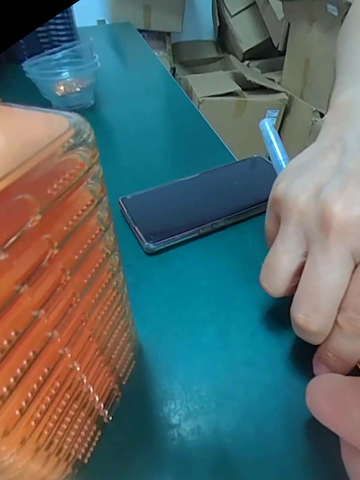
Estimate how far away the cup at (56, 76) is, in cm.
46.8
